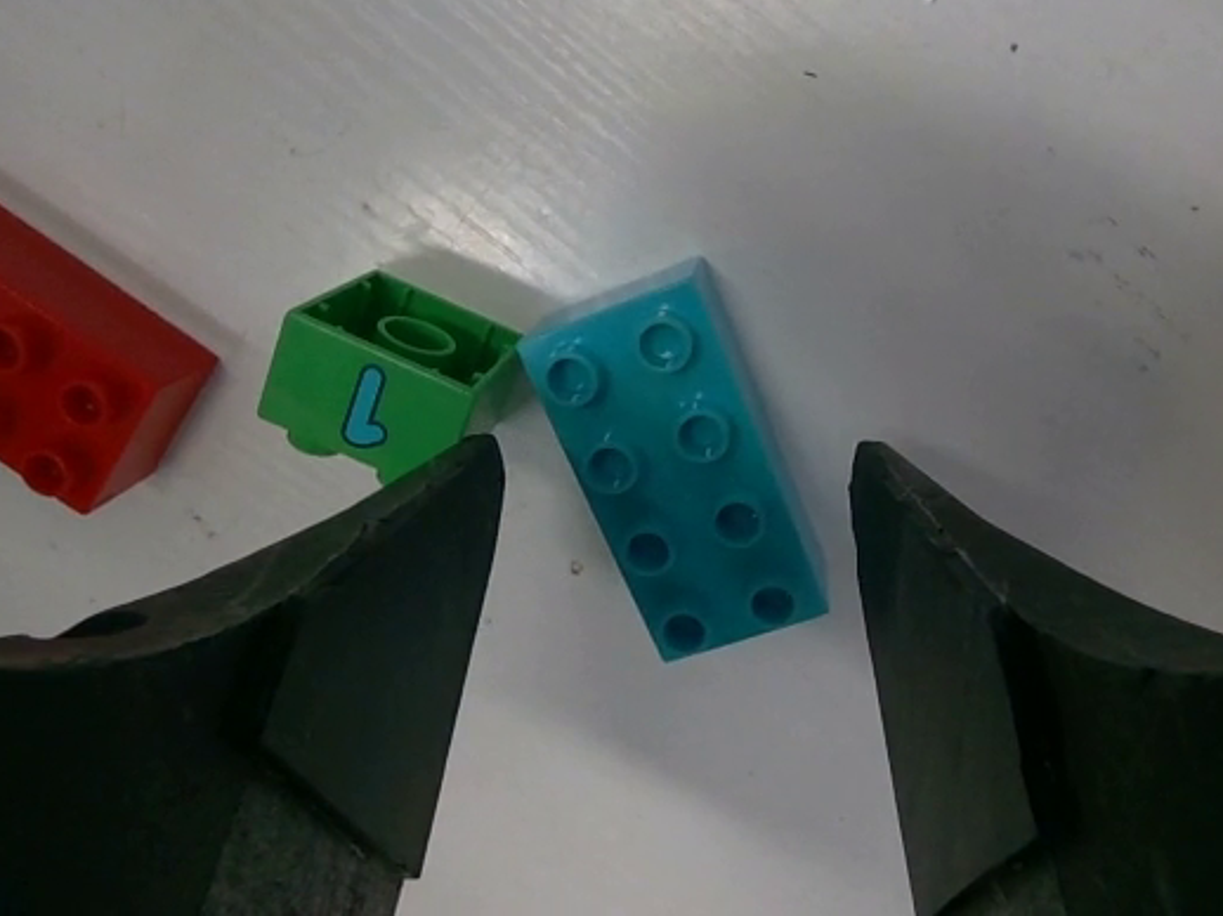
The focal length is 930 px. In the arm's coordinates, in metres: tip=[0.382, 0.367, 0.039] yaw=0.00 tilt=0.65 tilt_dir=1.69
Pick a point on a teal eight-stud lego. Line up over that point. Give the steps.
Teal eight-stud lego: pixel (676, 456)
Going straight down, the gripper lands at: (673, 457)
Error right in the image ≈ 0.000 m
Error up in the image ≈ 0.000 m
Image right, in the arm's axes = (cos(yaw), sin(yaw)) = (cos(0.00), sin(0.00)) = (1.000, 0.000)
Image up, in the arm's axes = (-sin(yaw), cos(yaw)) = (0.000, 1.000)
Move = error right × image right + error up × image up = 0.000 × (1.000, 0.000) + 0.000 × (0.000, 1.000) = (0.000, 0.000) m
New position = tip + move = (0.382, 0.367) + (0.000, 0.000) = (0.382, 0.367) m
Length of the move = √(0.000² + 0.000²) = 0.000 m
Lined up already (within 0.02 m)? 0.000 < 0.02, so yes
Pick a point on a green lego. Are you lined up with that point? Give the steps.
Green lego: pixel (386, 376)
Going straight down, the gripper lands at: (673, 457)
Error right in the image ≈ -0.044 m
Error up in the image ≈ 0.015 m
Image right, in the arm's axes = (cos(yaw), sin(yaw)) = (cos(0.00), sin(0.00)) = (1.000, 0.000)
Image up, in the arm's axes = (-sin(yaw), cos(yaw)) = (0.000, 1.000)
Move = error right × image right + error up × image up = -0.044 × (1.000, 0.000) + 0.015 × (0.000, 1.000) = (-0.044, 0.015) m
New position = tip + move = (0.382, 0.367) + (-0.044, 0.015) = (0.338, 0.382) m
Length of the move = √((-0.044)² + 0.015²) = 0.046 m
Lined up (within 0.02 m)? 0.046 ≥ 0.02, so no
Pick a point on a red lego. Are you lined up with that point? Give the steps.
Red lego: pixel (48, 371)
Going straight down, the gripper lands at: (673, 457)
Error right in the image ≈ -0.109 m
Error up in the image ≈ 0.012 m
Image right, in the arm's axes = (cos(yaw), sin(yaw)) = (cos(0.00), sin(0.00)) = (1.000, 0.000)
Image up, in the arm's axes = (-sin(yaw), cos(yaw)) = (0.000, 1.000)
Move = error right × image right + error up × image up = -0.109 × (1.000, 0.000) + 0.012 × (0.000, 1.000) = (-0.109, 0.012) m
New position = tip + move = (0.382, 0.367) + (-0.109, 0.012) = (0.273, 0.379) m
Length of the move = √((-0.109)² + 0.012²) = 0.110 m
Lined up (within 0.02 m)? 0.110 ≥ 0.02, so no
